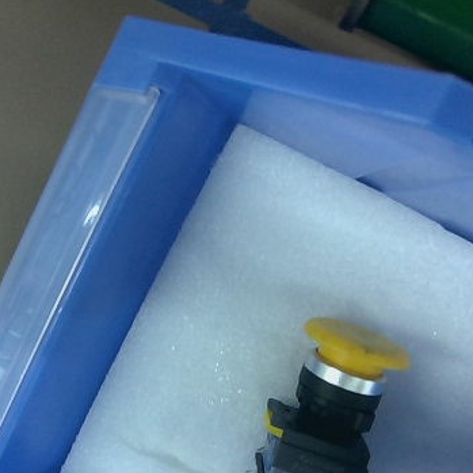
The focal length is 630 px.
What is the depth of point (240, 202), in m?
0.246
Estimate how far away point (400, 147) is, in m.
0.161
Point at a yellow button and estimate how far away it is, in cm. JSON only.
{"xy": [348, 347], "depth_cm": 21.3}
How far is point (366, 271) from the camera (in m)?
0.245
